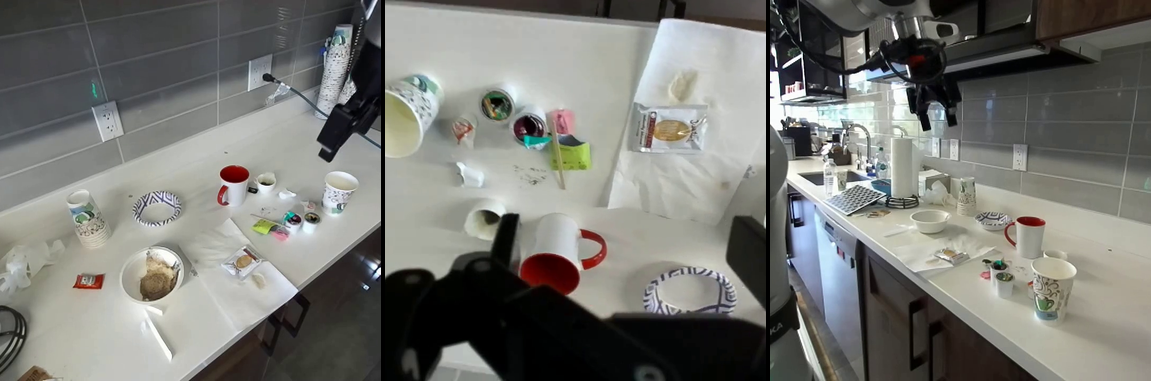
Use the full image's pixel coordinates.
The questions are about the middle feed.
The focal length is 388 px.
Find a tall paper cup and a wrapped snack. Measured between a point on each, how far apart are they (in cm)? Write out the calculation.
Tall paper cup: pixel (394, 119), depth ≈ 49.5 cm
Wrapped snack: pixel (670, 129), depth ≈ 52.2 cm
Offset in the image plane ≈ 36.0 cm
Depth offset = 52.2 - 49.5 = 2.7 cm
Total distance = √(offset in the image plane² + depth offset²) = √(36.0² + 2.7²) = 36.1 cm
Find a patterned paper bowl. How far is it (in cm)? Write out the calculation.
Location: (690, 272)
Opposite edges: (644, 290), (734, 290)
Span in pixels = 734 - 644 = 90 px
True span ≈ 14.9 cm
Depth = focal length × true span / span in pixels = 388 × 14.9 / 90 = 64.2 cm
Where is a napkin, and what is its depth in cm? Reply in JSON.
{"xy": [727, 69], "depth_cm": 47.7}
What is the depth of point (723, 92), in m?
0.494
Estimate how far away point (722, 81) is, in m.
0.486
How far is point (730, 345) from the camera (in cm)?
8.6
